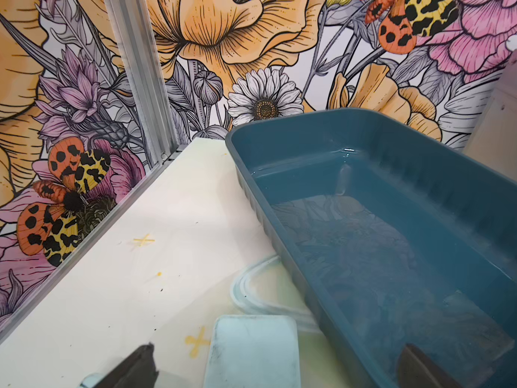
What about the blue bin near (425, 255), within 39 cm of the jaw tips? Yes
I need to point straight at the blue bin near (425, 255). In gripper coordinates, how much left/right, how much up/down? Right by 15.9 cm, down by 7.0 cm
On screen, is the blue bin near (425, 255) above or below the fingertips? Above
